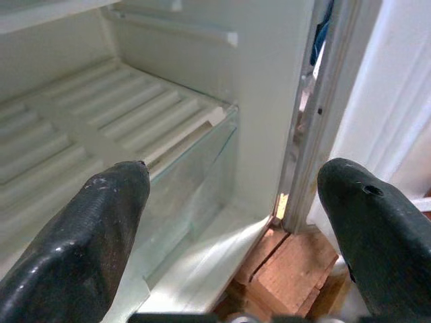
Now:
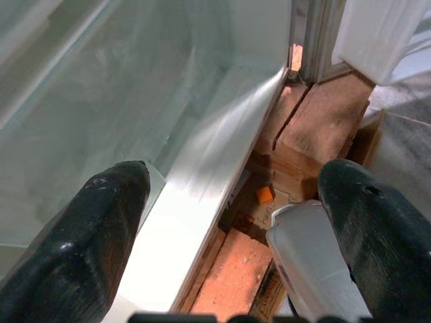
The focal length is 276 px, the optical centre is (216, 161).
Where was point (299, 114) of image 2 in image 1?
[276, 255]
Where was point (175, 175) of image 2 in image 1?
[160, 290]
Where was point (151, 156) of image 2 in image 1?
[145, 273]
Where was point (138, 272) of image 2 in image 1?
out of view
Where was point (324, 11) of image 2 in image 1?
[303, 188]
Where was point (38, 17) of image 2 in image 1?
hidden
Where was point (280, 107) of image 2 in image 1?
[261, 246]
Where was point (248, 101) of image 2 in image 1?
[235, 237]
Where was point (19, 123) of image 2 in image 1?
hidden
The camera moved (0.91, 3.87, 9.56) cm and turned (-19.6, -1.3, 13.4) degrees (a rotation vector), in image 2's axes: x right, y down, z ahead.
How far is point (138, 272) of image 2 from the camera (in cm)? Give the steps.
Match in image 1: out of view, so can't triangulate
Depth by eye ≈ 30.2 cm
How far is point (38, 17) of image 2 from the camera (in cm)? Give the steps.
Match in image 1: hidden, so can't triangulate
Depth by eye ≈ 15.4 cm
